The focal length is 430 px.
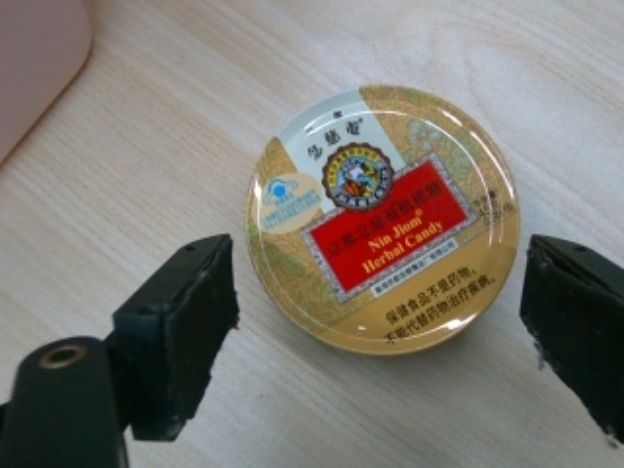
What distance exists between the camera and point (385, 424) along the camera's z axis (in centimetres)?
12.2

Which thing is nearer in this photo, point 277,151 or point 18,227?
point 277,151

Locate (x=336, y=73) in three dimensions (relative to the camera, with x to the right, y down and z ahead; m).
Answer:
(0.008, -0.053, 0.138)

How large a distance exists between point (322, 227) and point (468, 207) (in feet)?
0.123

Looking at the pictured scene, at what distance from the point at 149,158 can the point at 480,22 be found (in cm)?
11.8

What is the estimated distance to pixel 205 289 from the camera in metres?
0.080

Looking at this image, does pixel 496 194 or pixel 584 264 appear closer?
pixel 584 264

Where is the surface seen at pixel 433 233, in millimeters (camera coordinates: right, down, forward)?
(31, 0, 105)

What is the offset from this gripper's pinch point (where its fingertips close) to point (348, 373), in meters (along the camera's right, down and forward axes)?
(-0.006, 0.035, 0.014)

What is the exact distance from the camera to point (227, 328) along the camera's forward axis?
9.1 cm

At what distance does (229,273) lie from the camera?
98 mm

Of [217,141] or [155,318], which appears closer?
[155,318]

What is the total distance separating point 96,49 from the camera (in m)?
0.148

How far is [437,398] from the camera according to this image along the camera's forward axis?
12.2 cm

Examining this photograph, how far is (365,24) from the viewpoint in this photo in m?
0.140

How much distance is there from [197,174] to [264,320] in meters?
0.051

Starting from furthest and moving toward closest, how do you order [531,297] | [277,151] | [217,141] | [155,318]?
1. [217,141]
2. [277,151]
3. [531,297]
4. [155,318]

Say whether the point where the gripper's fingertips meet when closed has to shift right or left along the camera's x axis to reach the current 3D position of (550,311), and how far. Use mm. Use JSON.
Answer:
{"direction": "right", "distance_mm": 31}

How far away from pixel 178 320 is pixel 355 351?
4.9 cm

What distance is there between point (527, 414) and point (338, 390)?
0.056 meters

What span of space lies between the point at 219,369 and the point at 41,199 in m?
0.080

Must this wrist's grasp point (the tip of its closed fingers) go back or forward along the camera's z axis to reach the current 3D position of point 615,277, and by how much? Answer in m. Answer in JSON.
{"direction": "back", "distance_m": 0.043}

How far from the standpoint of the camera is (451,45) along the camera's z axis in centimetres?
13.6

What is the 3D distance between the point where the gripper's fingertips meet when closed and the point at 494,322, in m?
0.045

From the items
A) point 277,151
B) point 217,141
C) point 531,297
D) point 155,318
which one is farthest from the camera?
point 217,141

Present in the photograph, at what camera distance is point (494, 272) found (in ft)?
0.334

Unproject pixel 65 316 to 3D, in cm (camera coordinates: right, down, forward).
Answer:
(-7.6, 2.6, 13.6)
